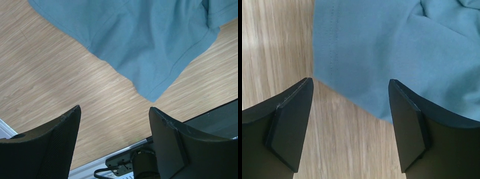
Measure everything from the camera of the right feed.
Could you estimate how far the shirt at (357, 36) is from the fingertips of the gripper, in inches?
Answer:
2
